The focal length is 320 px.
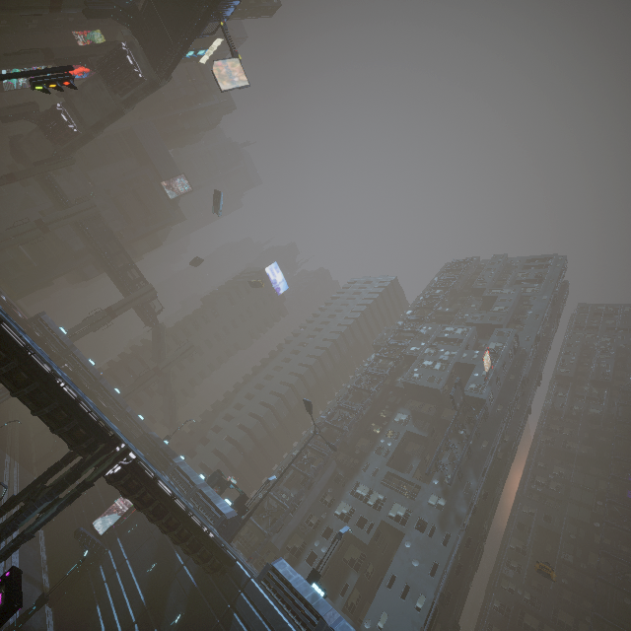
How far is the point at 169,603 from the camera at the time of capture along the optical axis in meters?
22.9

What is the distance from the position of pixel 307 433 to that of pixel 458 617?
2766 cm

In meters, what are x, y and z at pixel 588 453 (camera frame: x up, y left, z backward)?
(-24.21, -47.98, -55.53)

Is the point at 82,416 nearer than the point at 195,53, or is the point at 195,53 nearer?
the point at 82,416

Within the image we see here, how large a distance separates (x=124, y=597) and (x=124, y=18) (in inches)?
2158

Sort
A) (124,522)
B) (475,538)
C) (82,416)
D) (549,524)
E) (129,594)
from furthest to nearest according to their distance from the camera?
1. (549,524)
2. (475,538)
3. (124,522)
4. (129,594)
5. (82,416)

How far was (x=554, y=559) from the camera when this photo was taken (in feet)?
157

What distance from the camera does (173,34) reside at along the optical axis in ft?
107

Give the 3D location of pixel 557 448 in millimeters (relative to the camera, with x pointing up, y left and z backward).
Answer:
(-24404, -44545, -58062)

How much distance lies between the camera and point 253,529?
134 feet

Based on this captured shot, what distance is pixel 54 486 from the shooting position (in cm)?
1639

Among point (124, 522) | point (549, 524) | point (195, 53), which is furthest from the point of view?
point (549, 524)

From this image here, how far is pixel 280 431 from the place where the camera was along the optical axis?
2475 inches

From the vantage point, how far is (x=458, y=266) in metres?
73.9

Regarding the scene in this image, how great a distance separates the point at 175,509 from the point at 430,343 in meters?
44.1

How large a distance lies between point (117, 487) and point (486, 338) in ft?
180

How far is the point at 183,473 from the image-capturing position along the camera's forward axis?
3431 centimetres

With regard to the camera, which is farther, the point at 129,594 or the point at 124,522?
the point at 124,522

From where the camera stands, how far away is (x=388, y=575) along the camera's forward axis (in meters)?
31.0

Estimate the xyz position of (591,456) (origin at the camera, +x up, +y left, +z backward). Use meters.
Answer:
(-24.54, -47.79, -54.72)

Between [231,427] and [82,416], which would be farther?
[231,427]

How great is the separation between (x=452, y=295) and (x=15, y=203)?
3499 inches

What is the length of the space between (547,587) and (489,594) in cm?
857
